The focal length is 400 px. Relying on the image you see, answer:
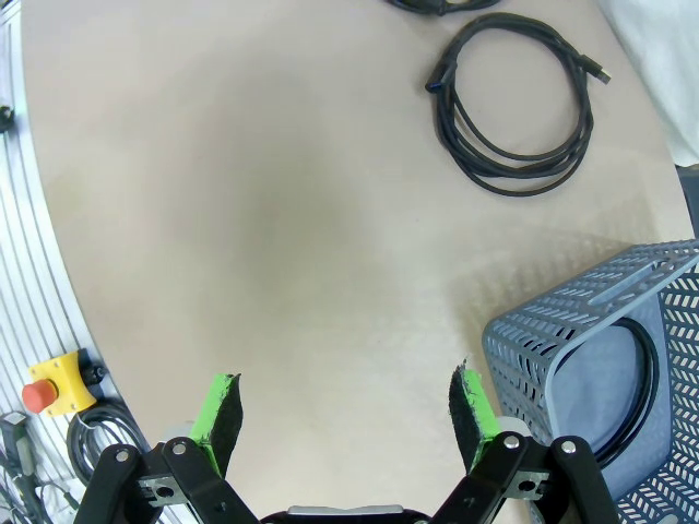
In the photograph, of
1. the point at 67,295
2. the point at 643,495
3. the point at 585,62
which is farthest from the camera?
the point at 67,295

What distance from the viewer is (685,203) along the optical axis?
31.4 cm

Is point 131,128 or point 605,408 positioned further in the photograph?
point 605,408

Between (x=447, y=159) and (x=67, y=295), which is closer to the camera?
(x=447, y=159)

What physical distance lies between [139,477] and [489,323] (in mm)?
284

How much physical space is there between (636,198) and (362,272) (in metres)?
0.281

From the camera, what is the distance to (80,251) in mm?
291

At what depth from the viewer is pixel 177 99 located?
0.947 feet

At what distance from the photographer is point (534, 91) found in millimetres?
301

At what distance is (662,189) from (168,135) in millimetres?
475

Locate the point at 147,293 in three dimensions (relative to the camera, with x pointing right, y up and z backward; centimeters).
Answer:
(-16.6, -1.9, -29.7)

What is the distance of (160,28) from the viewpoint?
0.928 feet

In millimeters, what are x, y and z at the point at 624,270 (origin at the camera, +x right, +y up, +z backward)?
(211, 0, -253)

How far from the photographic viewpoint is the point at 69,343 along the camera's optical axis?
17.30 inches

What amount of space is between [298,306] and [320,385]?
6.7 centimetres

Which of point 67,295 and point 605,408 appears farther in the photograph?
point 67,295

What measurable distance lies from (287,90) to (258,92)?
0.024 m

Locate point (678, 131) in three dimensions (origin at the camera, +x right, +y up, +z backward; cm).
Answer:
(35.9, 15.1, -30.1)

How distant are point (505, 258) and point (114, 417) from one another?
0.493 m

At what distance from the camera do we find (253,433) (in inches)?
12.09

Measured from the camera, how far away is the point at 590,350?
31.2 cm

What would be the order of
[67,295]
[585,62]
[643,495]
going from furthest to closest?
[67,295], [643,495], [585,62]

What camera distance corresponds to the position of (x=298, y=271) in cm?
30.1
